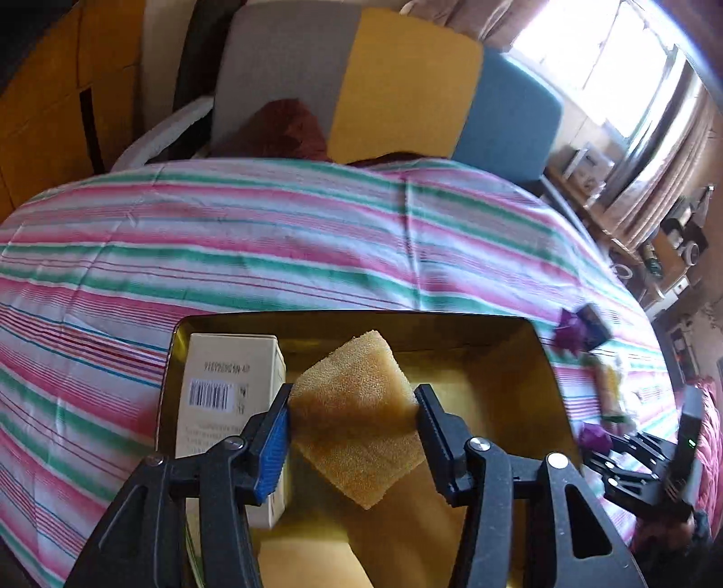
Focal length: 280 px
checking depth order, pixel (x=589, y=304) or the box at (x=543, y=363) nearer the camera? box at (x=543, y=363)
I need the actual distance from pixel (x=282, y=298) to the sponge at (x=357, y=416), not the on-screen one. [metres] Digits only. 0.152
